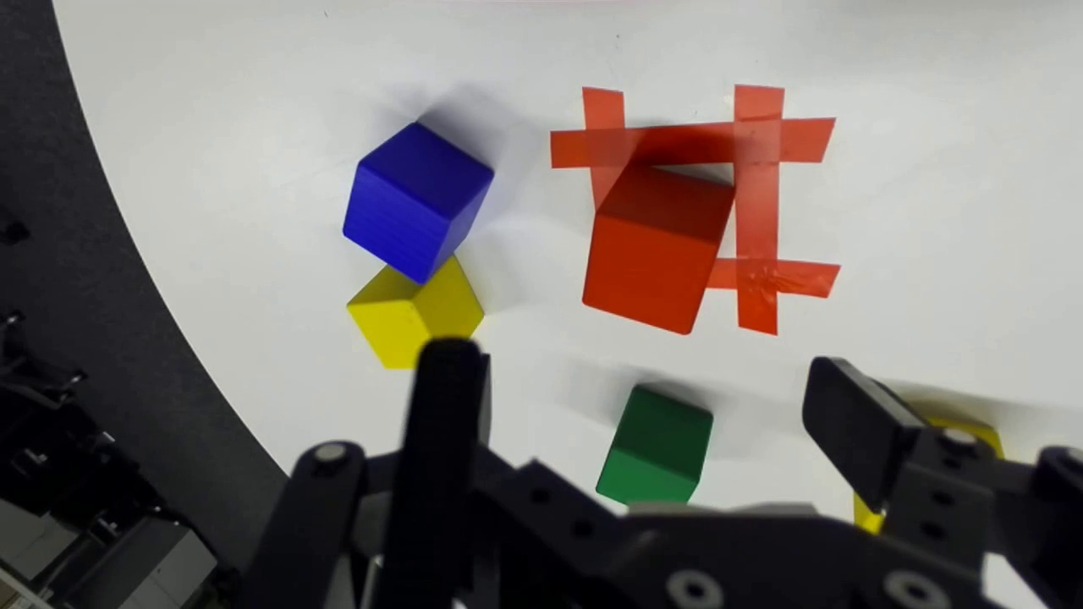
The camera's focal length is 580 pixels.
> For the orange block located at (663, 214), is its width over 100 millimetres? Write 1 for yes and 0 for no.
0
